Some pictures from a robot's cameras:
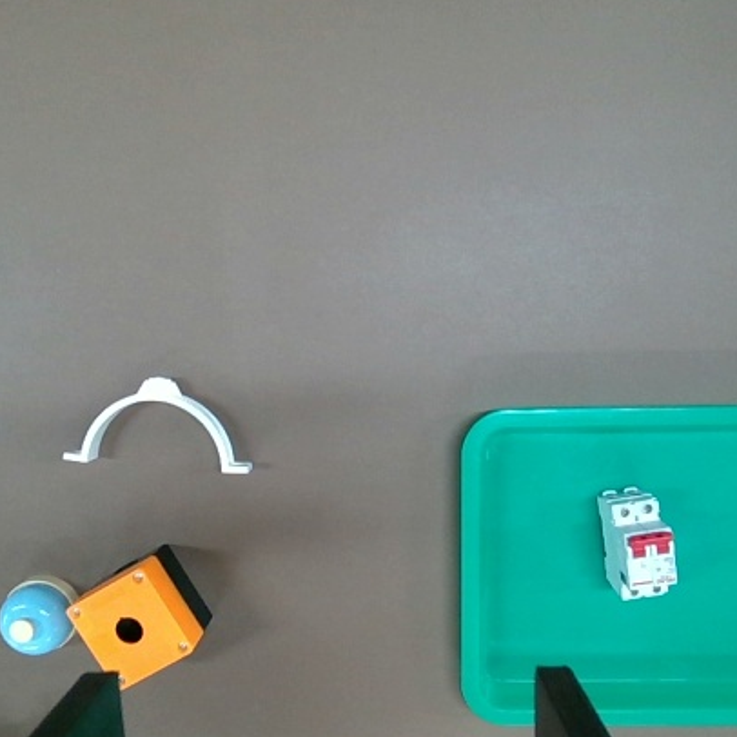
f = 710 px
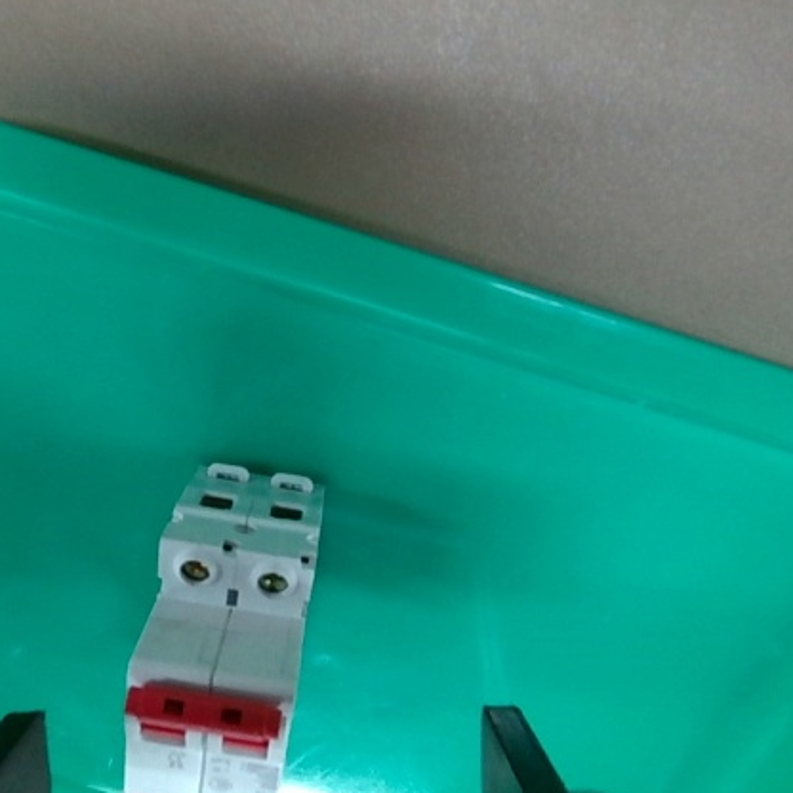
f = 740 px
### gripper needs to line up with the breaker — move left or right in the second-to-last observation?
Right.

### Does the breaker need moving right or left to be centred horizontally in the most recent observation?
Right.

